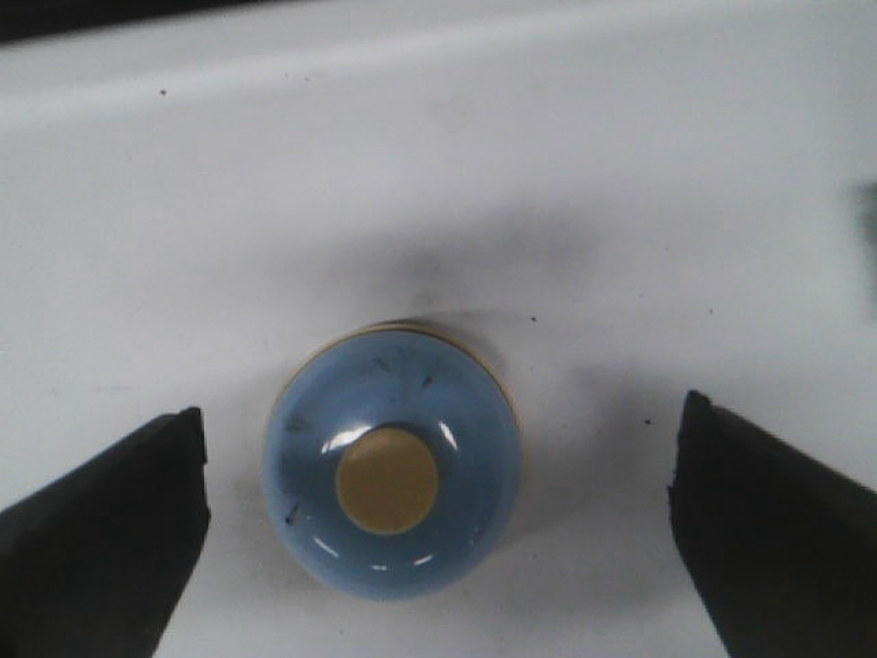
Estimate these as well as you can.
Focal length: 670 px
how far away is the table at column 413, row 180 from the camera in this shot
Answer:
Approx. 18 centimeters.
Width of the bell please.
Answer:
Approx. 6 centimeters.
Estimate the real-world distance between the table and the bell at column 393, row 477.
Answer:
Approx. 8 centimeters.
